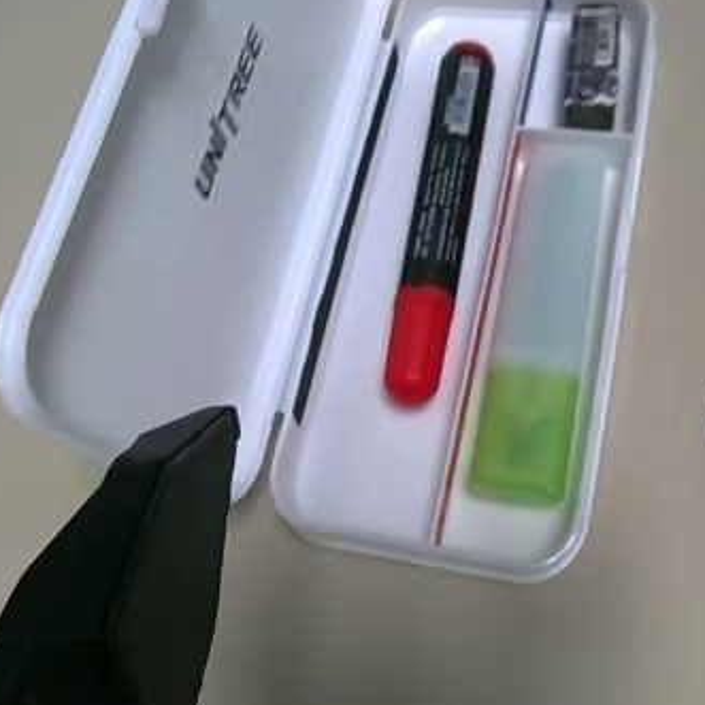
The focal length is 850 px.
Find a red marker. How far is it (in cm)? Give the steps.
Location: (422, 316)
Edge pixels: (412, 219), (467, 228)
Size in the image = sqrt((467 - 412)^2 + (228 - 219)^2) = 56 px
Actual size ≈ 1.7 cm
Distance from the camera = focal length * actual size / size in the image = 850 * 1.7 / 56 = 25.8 cm
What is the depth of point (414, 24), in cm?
29.5
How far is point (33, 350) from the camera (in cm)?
16.8
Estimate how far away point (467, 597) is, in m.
0.22
